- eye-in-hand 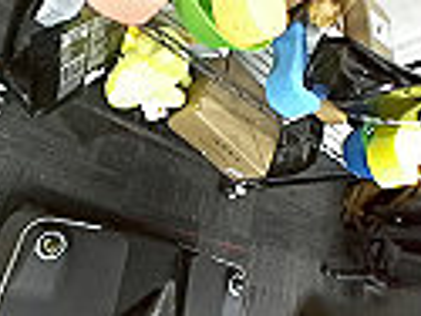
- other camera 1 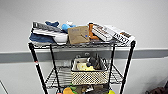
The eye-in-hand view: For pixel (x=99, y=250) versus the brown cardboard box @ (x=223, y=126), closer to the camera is pixel (x=99, y=250).
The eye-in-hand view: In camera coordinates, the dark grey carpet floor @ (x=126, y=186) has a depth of 1009 millimetres.
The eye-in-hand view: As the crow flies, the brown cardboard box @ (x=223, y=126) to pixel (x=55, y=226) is 490 millimetres.
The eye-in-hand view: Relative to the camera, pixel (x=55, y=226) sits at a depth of 614 millimetres.
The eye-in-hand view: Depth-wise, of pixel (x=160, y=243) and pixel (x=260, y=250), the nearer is pixel (x=160, y=243).
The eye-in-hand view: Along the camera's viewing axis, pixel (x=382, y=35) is 694 millimetres out.
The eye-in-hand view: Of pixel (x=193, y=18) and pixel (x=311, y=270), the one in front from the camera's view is pixel (x=193, y=18).
